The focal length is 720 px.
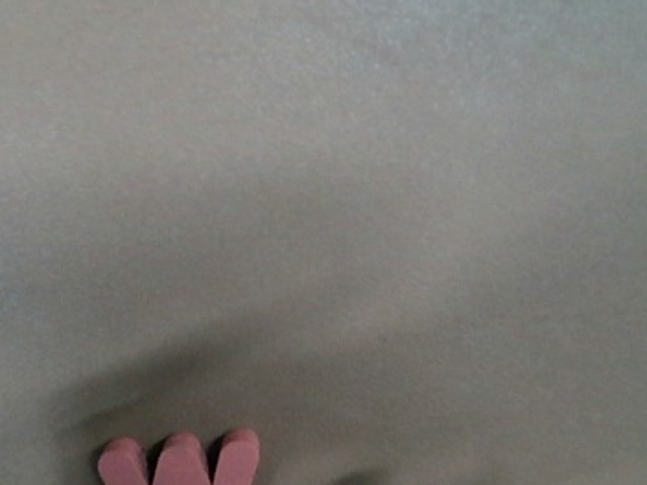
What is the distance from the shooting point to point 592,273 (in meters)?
0.17

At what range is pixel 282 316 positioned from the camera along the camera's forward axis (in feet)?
0.53

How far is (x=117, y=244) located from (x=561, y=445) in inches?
4.43

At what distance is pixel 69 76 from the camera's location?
149 millimetres

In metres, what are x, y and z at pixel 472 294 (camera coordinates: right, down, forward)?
(0.033, 0.012, 0.164)

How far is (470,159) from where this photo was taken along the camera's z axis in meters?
0.16

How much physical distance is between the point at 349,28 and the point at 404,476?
10.3 centimetres

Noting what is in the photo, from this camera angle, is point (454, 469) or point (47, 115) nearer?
point (47, 115)

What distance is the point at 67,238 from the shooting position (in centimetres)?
15.4

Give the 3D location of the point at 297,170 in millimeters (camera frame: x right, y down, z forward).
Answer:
(-6, -16, 156)

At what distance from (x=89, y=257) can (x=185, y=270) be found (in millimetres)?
22

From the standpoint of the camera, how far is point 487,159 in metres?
0.16

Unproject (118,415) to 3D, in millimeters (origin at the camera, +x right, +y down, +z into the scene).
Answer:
(-48, 40, 161)

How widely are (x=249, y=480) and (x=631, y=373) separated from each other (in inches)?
3.56

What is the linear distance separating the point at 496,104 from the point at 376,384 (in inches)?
2.66

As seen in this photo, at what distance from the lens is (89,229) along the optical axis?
15.4 centimetres

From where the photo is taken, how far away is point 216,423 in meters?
0.16

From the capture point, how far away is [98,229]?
0.15 meters

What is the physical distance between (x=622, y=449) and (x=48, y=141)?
0.489 feet
